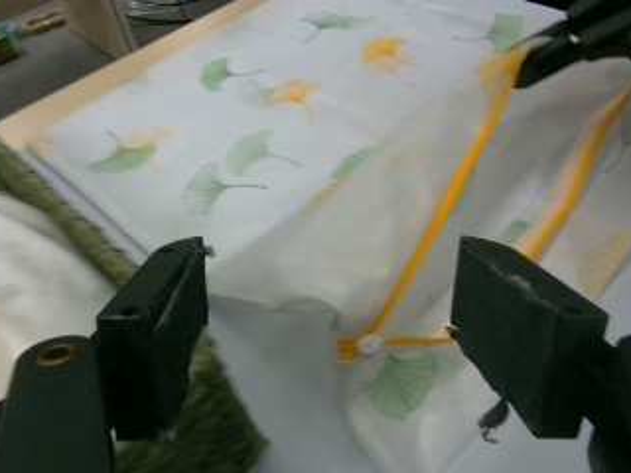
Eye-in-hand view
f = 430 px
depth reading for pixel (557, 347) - 6.9 cm
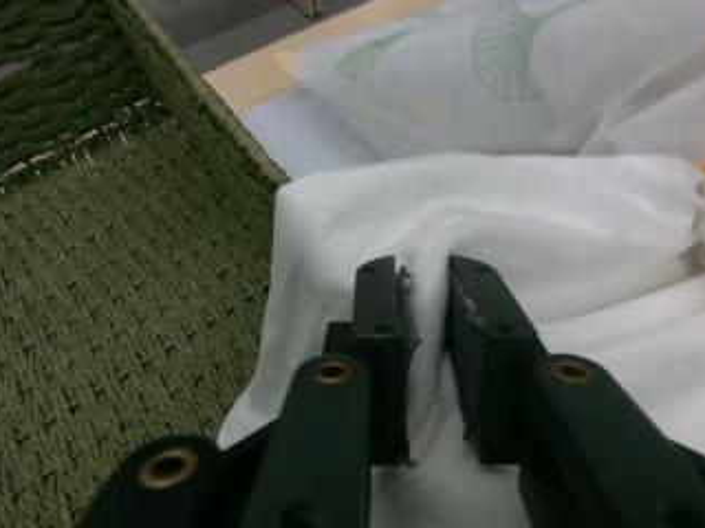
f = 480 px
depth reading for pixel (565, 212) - 12.9 cm
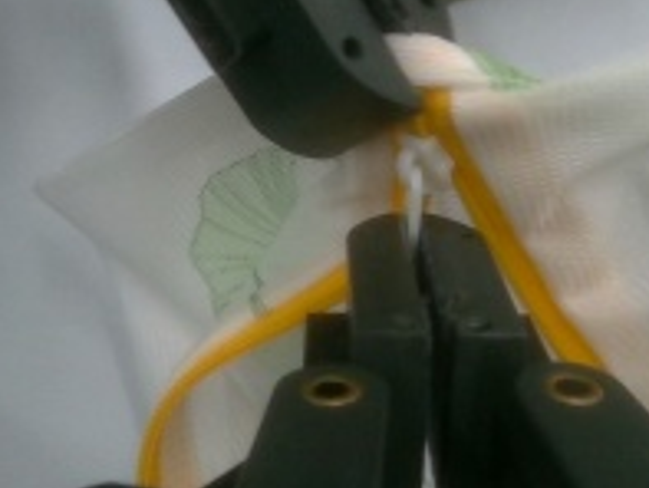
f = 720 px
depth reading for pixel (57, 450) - 16.7 cm
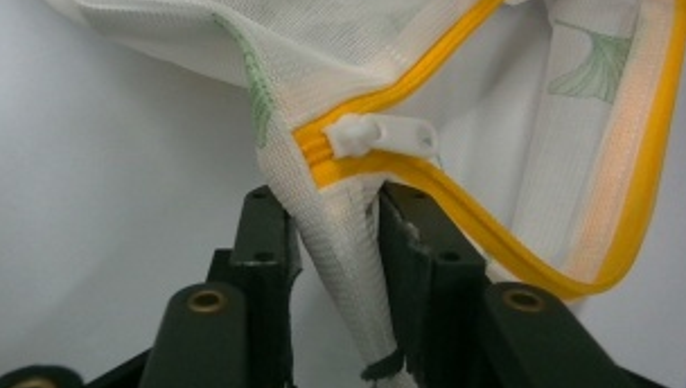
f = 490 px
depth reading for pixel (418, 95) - 18.4 cm
